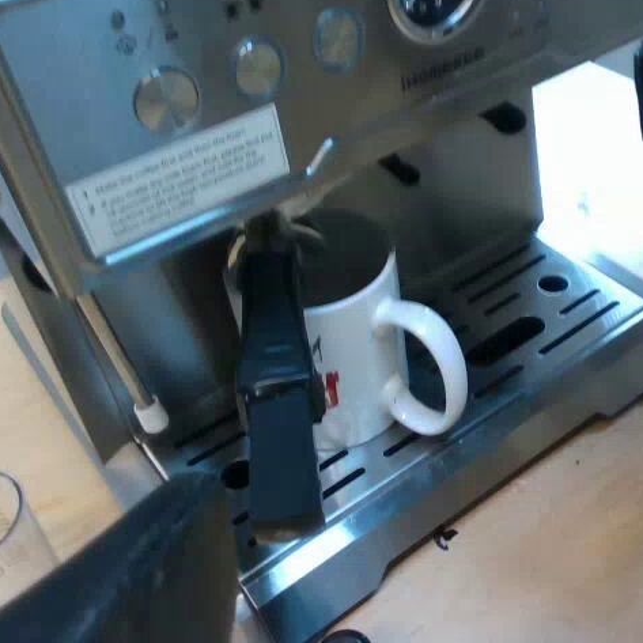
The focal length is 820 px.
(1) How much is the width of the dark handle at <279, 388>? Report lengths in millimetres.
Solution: 27
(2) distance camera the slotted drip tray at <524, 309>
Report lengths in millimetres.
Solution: 494
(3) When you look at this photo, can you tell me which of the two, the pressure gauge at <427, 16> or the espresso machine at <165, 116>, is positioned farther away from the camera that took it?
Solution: pressure gauge
